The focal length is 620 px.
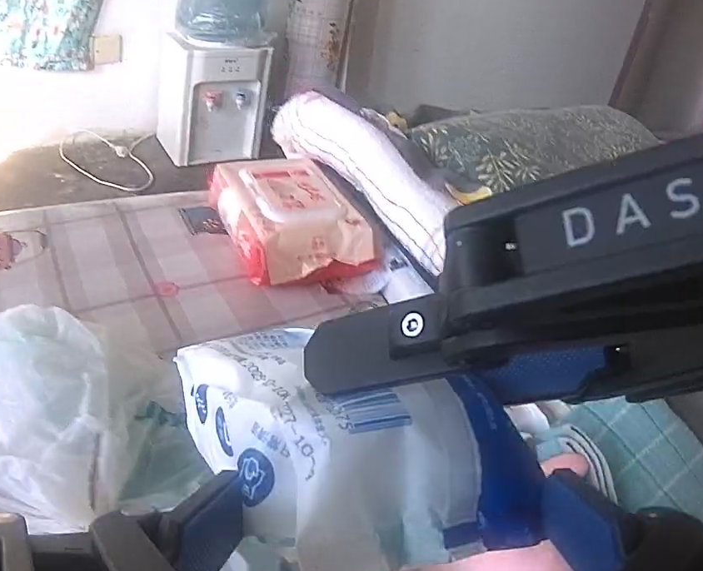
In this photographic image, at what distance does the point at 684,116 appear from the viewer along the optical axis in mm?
2840

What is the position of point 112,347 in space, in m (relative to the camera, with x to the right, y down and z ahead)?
(-0.115, 0.028, 0.283)

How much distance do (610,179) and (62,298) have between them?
1.549 feet

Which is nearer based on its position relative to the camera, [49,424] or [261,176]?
[49,424]

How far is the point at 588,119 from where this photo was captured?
0.79m

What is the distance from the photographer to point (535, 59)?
2.17m

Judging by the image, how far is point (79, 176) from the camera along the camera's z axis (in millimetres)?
1607

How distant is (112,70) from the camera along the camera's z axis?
1.69m

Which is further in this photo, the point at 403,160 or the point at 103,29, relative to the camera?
the point at 103,29

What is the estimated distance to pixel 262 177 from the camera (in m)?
0.58

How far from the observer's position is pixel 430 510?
0.15 meters

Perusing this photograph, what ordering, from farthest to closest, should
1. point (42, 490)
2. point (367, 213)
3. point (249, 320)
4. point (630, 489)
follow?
point (367, 213) > point (249, 320) > point (630, 489) > point (42, 490)

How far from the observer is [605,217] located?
100mm

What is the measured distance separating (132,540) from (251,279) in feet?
1.42

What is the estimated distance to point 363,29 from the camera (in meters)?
1.88

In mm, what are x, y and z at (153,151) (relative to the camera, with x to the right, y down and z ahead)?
(-594, -404, 1781)

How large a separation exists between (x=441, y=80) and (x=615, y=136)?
1429 millimetres

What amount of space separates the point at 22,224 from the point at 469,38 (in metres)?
1.83

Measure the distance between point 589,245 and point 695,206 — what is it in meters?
0.02

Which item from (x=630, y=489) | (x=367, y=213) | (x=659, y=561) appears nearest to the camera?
(x=659, y=561)

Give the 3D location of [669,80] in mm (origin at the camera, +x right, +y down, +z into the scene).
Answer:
(1505, -1023, 2623)

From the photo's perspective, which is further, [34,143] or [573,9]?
[573,9]

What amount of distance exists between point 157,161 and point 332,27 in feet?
2.11
